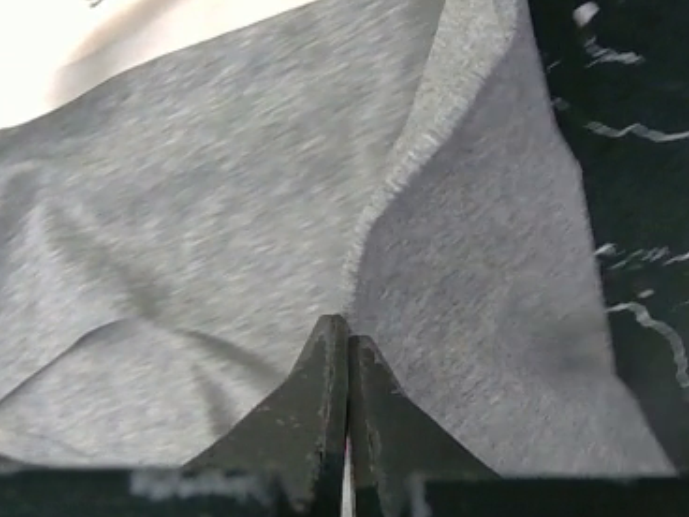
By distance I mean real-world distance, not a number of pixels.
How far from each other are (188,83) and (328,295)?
0.273 feet

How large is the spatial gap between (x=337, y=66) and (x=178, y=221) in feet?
0.242

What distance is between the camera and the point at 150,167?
243 millimetres

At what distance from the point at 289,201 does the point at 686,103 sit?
0.429 feet

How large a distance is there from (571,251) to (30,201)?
18.0 cm

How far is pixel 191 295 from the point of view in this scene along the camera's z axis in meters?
0.252

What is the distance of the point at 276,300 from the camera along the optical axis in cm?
25.1

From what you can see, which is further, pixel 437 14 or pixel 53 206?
pixel 53 206

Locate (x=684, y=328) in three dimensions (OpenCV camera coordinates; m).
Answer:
(0.115, 0.024, 0.245)

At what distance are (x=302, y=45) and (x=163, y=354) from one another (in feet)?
0.378

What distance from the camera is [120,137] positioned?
0.242m

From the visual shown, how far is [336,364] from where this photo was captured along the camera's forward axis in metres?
0.122

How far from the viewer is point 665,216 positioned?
9.35 inches

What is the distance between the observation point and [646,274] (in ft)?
0.793

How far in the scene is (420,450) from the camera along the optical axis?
86 millimetres

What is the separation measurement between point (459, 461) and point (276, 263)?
170 millimetres

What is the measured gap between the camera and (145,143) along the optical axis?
0.242 metres

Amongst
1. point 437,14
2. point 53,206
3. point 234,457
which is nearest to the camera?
point 234,457

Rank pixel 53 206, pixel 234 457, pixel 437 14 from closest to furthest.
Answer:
pixel 234 457
pixel 437 14
pixel 53 206

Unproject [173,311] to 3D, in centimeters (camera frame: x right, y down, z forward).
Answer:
(-5.9, 1.8, 25.4)

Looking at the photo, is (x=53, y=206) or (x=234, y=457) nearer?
(x=234, y=457)

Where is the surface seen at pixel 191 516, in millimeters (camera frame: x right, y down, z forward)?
(-7, 11, 33)
